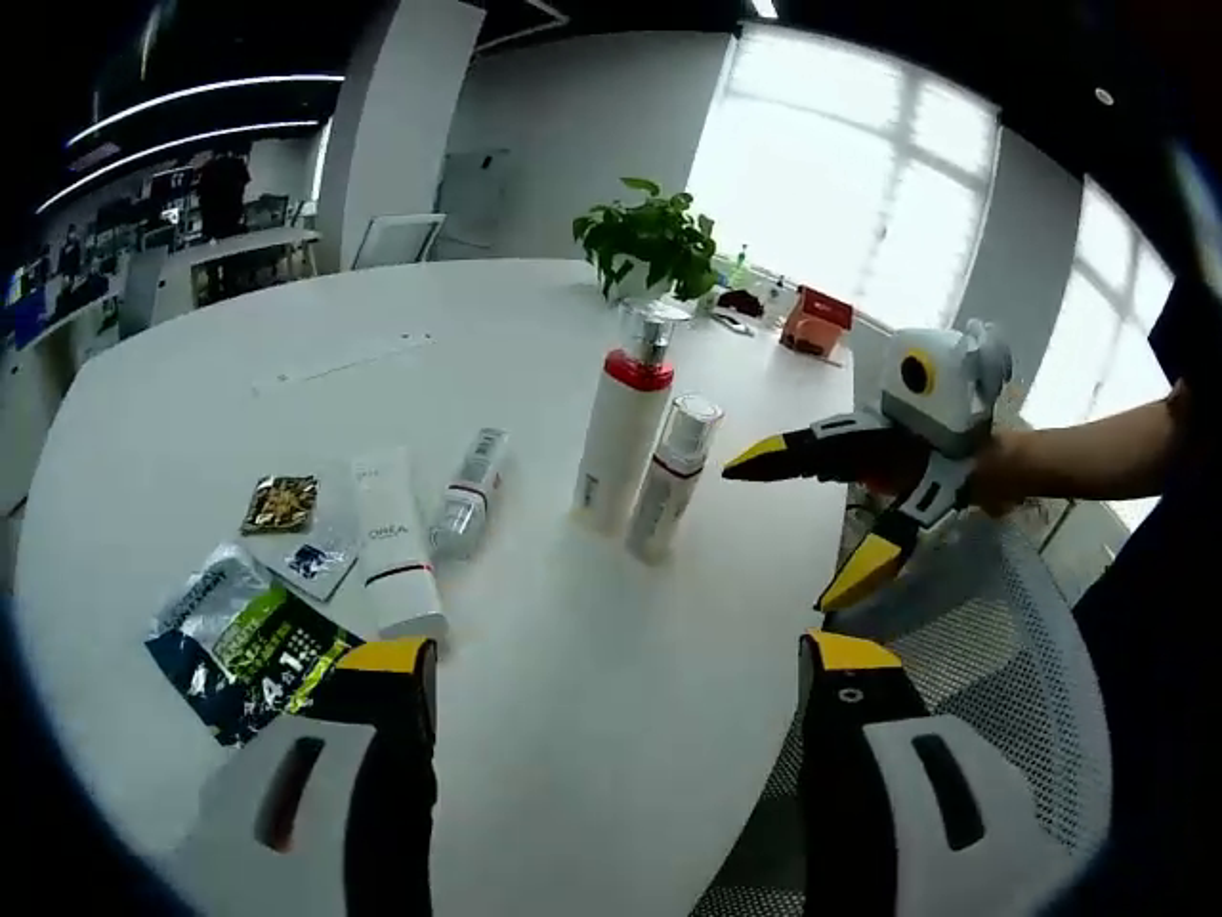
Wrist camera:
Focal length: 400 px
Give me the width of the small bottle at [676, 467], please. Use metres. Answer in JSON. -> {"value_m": 0.033}
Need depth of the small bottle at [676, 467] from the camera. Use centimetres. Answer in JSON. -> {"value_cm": 24.5}
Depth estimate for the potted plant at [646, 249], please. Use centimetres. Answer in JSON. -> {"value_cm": 83.7}
